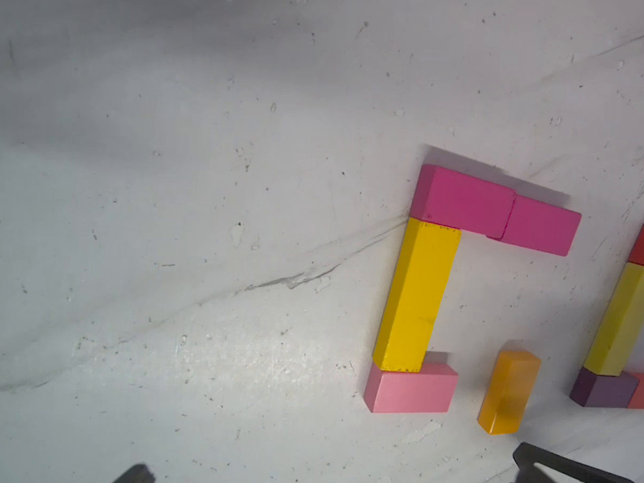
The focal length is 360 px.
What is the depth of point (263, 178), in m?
0.180
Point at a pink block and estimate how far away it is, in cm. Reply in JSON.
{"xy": [462, 201], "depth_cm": 20.3}
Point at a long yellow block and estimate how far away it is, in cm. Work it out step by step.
Location: (423, 264)
Edges: (396, 370), (435, 224)
Apparent size = √((435 − 396)² + (370 − 224)²) = 151 px
Physical size ≈ 8.7 cm
Distance from the camera = focal length × physical size ÷ apparent size = 360 × 8.7 ÷ 151 = 20.7 cm
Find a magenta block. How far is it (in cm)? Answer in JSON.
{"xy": [541, 228], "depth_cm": 22.8}
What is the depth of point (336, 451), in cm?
24.9
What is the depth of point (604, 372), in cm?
29.7
